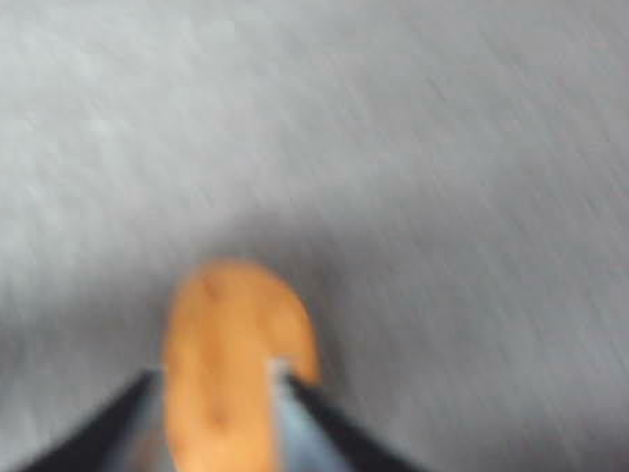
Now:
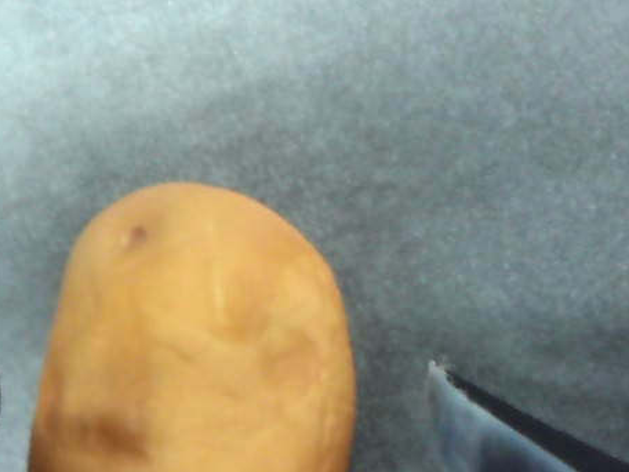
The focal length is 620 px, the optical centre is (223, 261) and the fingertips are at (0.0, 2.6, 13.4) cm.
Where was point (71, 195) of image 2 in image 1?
[163, 269]
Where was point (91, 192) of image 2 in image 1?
[175, 268]
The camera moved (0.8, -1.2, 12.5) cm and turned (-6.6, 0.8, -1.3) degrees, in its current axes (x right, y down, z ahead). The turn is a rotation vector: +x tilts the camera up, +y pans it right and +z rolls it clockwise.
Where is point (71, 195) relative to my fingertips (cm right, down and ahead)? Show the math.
Same point in image 1: (163, 269)
Lens distortion: small
Without the rotation = (163, 269) rotated by (6.6, -0.8, 1.3) degrees = (155, 196)
Parallax in x = 155 − 71 = 84 px
Pixels from centre = 155 − 223 = -68 px
Depth = (focal length × move right − pixels from centre × move ahead) / parallax = (620 × 0.8 − (-68) × 12.5) / 84 = (496 − (-850)) / 84 = 1346 / 84 = 16.0 cm
Right of the camera = (x − centre x) × depth / focal length = (71 − 223) × 16.0 / 620 = -3.9 cm
Down from the camera = (y − centre y) × depth / focal length = (195 − 261) × 16.0 / 620 = -1.7 cm
From the fingertips = (right, down, depth) − fingertips = (-3.9, -1.7, 16.0) − (0.0, 2.6, 13.4) = (-3.9, -4.3, 2.6) cm
Between the fingers? no
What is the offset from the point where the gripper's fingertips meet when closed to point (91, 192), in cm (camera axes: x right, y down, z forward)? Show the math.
Same point in image 1: (175, 268)
Lens distortion: small
Without the rotation = (175, 268) rotated by (6.6, -0.8, 1.3) degrees = (167, 195)
Parallax in x = 167 − 91 = 76 px
Pixels from centre = 167 − 223 = -56 px
Depth = (focal length × move right − pixels from centre × move ahead) / parallax = (620 × 0.8 − (-56) × 12.5) / 76 = (496 − (-700)) / 76 = 1196 / 76 = 15.7 cm
Right of the camera = (x − centre x) × depth / focal length = (91 − 223) × 15.7 / 620 = -3.3 cm
Down from the camera = (y − centre y) × depth / focal length = (192 − 261) × 15.7 / 620 = -1.7 cm
From the fingertips = (right, down, depth) − fingertips = (-3.3, -1.7, 15.7) − (0.0, 2.6, 13.4) = (-3.3, -4.3, 2.3) cm
Between the fingers? no
